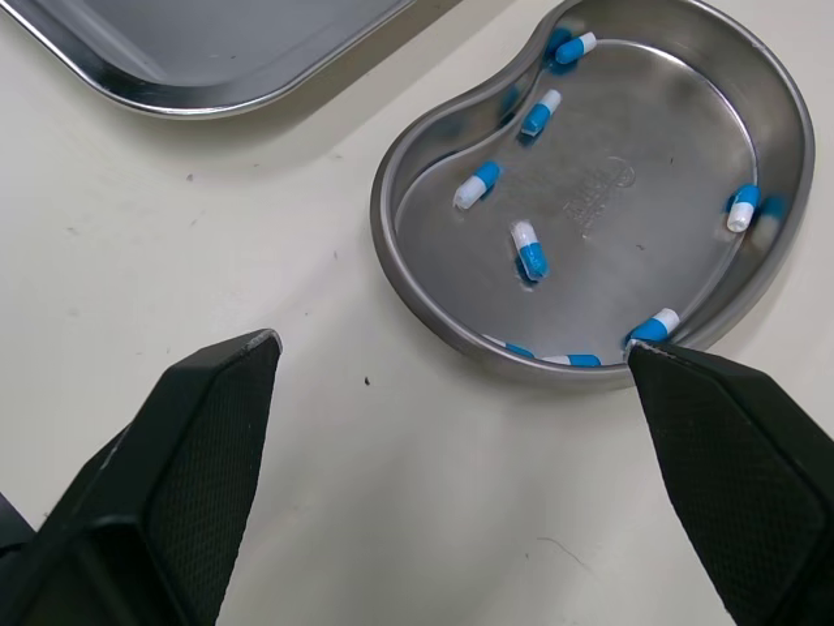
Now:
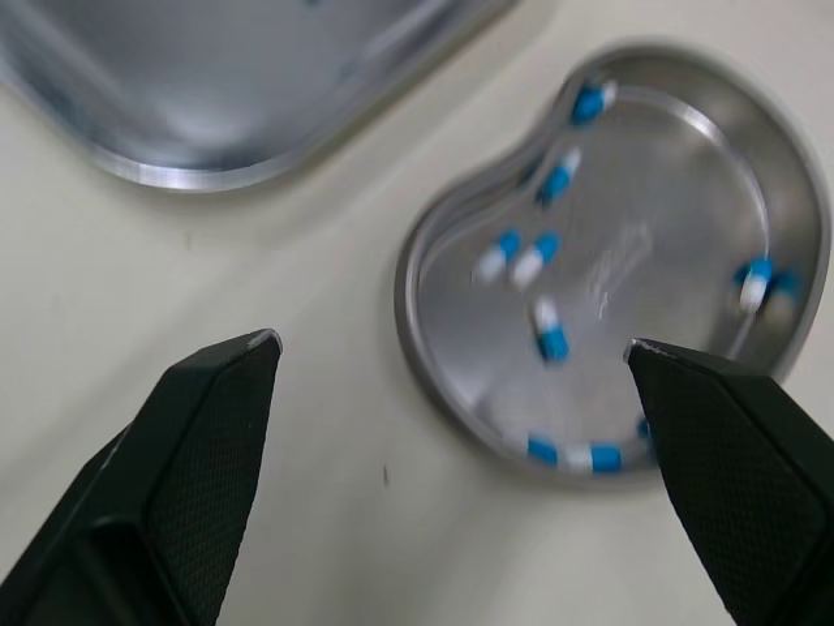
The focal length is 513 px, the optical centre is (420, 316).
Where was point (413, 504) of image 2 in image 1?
[396, 408]
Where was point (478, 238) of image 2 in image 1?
[459, 168]
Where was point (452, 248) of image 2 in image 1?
[433, 178]
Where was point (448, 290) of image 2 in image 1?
[430, 215]
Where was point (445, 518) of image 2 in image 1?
[427, 423]
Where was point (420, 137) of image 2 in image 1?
[403, 85]
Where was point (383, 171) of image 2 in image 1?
[368, 114]
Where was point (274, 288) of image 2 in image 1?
[264, 217]
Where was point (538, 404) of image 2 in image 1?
[521, 319]
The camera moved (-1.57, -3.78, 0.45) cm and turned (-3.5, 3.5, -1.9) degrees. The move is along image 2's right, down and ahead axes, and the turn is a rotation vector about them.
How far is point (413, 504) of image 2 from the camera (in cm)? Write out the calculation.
Match in image 1: (396, 408)
Lens distortion: small
With the camera's turn undone = (396, 408) rotated by (3.5, -3.5, 1.9) degrees = (362, 375)
Shift in y = 375 - 504 = -129 px
Pixels from centre = 375 - 316 = 59 px
Depth = (focal length × move down - pixels from centre × move ahead) / shift = (513 × (-3.78) - 59 × 0.45) / (-129) = (-1939.14 - 26.55) / (-129) = -1965.69 / (-129) = 15.2 cm
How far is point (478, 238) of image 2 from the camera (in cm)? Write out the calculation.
Match in image 1: (459, 168)
Lens distortion: small
With the camera's turn undone = (459, 168) rotated by (3.5, -3.5, 1.9) degrees = (434, 135)
Shift in y = 135 - 238 = -103 px
Pixels from centre = 135 - 316 = -181 px
Depth = (focal length × move down - pixels from centre × move ahead) / shift = (513 × (-3.78) - (-181) × 0.45) / (-103) = (-1939.14 - (-81.45)) / (-103) = -1857.69 / (-103) = 18.0 cm
